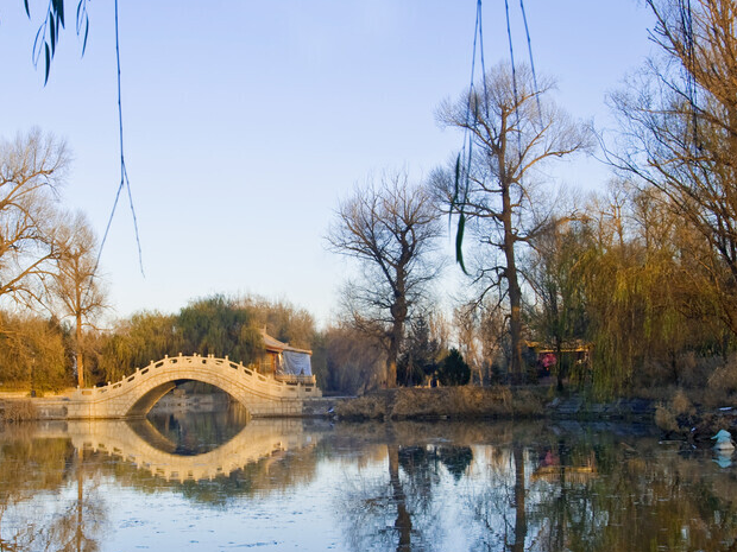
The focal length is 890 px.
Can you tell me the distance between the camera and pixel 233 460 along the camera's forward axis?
15.4 meters

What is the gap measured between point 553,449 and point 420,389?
494 inches

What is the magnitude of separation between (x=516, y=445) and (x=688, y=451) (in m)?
3.59

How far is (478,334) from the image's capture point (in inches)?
1325

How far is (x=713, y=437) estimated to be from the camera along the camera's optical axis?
14.7m

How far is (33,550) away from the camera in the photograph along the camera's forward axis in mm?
7160

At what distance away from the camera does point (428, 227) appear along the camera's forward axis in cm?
3049

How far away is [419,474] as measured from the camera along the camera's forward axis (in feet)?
40.5

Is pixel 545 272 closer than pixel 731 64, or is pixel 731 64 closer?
pixel 731 64

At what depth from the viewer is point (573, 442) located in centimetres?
1675

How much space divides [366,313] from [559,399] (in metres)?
8.29

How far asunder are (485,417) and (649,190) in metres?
10.2

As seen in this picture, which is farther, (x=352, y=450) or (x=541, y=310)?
(x=541, y=310)

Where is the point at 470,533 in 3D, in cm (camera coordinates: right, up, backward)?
(87, -221, -754)

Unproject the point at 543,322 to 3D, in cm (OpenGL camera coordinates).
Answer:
(521, -138, -2620)

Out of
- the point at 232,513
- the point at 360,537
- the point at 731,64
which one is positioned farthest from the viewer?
the point at 731,64

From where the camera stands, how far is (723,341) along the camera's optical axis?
67.7ft

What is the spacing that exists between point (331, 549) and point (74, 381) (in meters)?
37.8

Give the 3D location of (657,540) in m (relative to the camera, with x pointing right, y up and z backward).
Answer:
(2.22, -2.03, -6.69)

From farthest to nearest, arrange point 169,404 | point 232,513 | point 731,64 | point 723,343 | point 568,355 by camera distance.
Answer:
point 169,404 > point 568,355 > point 723,343 > point 731,64 > point 232,513

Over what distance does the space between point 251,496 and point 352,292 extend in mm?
21957

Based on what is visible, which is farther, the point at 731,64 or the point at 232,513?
the point at 731,64

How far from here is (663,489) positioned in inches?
371
